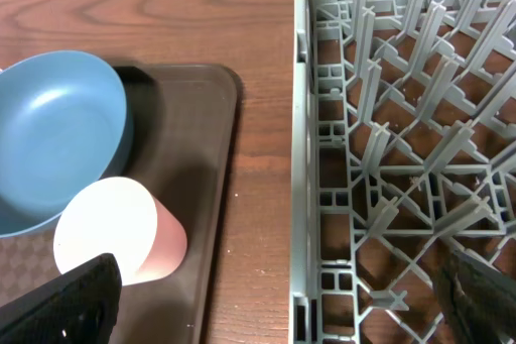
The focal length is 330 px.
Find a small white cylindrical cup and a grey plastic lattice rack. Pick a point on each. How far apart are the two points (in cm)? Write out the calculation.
Small white cylindrical cup: at (116, 222), depth ≈ 22.5 cm
Grey plastic lattice rack: at (447, 66), depth ≈ 23.1 cm
Gap in the image plane ≈ 25.7 cm
Depth gap = 23.1 - 22.5 = 0.6 cm
Distance = √(gap in the image plane² + depth gap²) = √(25.7² + 0.6²) = 25.7 cm
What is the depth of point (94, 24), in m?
0.440
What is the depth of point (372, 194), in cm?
28.0
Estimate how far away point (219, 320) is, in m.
0.272
